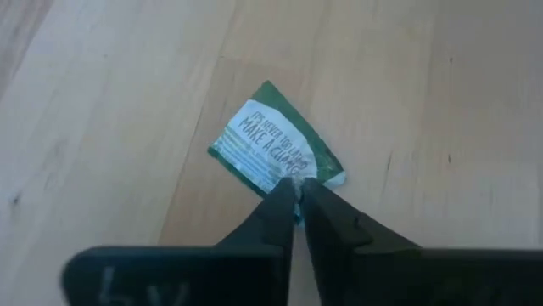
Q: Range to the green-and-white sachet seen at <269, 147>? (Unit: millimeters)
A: 104 mm
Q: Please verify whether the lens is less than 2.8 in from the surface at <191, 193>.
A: No
